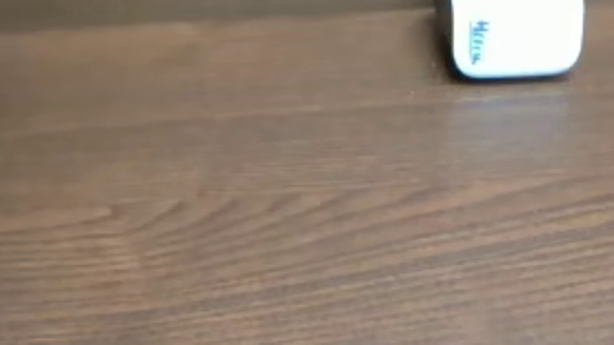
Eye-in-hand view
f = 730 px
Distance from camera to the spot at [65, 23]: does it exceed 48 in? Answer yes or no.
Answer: No.
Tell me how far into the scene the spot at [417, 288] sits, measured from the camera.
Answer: The camera is 34.4 cm from the spot at [417, 288].
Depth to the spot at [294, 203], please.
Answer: Looks like 40.1 cm.
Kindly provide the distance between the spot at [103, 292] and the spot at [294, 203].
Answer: They're about 11.0 cm apart.
